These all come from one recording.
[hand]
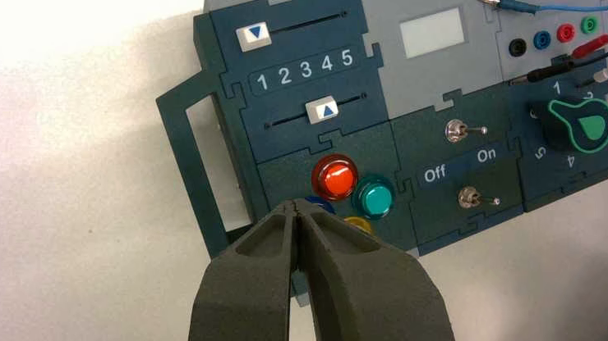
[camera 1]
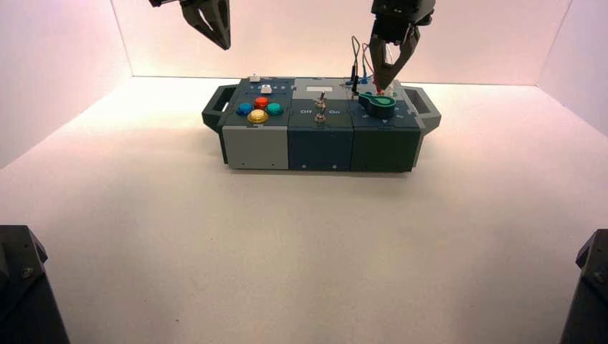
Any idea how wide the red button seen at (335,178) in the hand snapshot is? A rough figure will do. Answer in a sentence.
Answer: Measured across, the red button seen at (335,178) in the hand snapshot comes to 0.03 m.
